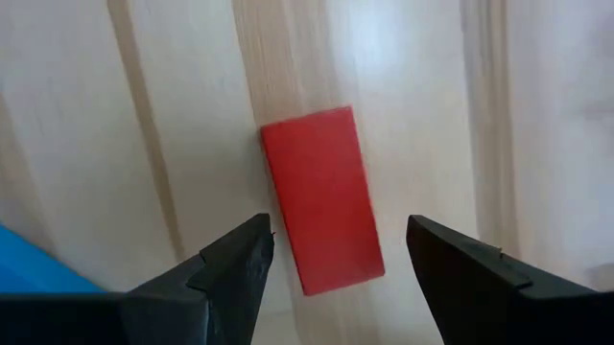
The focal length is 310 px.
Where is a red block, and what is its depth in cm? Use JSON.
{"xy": [312, 149], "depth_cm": 9.6}
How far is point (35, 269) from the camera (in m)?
0.11
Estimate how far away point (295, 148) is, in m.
0.10
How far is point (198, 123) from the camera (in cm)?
11.8
